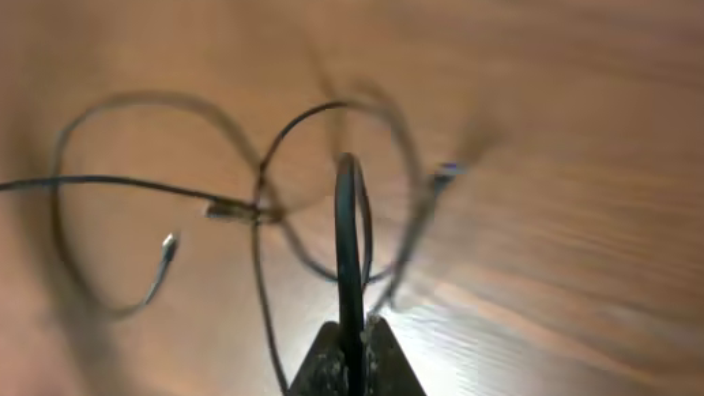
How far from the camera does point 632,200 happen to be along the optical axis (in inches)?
11.36

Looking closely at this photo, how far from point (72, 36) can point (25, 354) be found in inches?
16.19

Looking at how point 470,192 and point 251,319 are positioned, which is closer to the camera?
point 470,192

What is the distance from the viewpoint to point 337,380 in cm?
7.2

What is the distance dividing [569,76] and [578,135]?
0.132 ft

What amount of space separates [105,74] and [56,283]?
0.263m

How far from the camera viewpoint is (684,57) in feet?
0.902

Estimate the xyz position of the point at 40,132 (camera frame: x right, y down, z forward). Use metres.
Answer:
(-0.386, -0.081, 0.535)

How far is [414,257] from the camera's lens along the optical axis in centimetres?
34.9

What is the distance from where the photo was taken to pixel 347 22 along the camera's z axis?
36.5 centimetres

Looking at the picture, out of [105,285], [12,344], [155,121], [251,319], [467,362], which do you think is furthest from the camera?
[12,344]

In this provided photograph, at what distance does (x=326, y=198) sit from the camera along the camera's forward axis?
378mm

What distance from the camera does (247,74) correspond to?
1.336 ft

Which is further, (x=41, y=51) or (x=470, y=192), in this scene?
(x=41, y=51)

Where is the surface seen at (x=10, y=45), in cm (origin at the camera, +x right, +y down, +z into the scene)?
(-44.0, -19.6, 55.5)

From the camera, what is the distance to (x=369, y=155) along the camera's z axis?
36.1 centimetres

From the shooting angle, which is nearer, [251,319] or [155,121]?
[251,319]

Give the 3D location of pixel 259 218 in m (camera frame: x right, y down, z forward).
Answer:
(-0.086, 0.019, 0.406)

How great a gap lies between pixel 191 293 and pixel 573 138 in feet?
1.214

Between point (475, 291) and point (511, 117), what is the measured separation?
130 mm

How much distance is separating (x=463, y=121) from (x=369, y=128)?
7.5cm

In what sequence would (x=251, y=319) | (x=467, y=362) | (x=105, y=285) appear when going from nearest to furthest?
(x=467, y=362) < (x=251, y=319) < (x=105, y=285)

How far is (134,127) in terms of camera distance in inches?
18.44
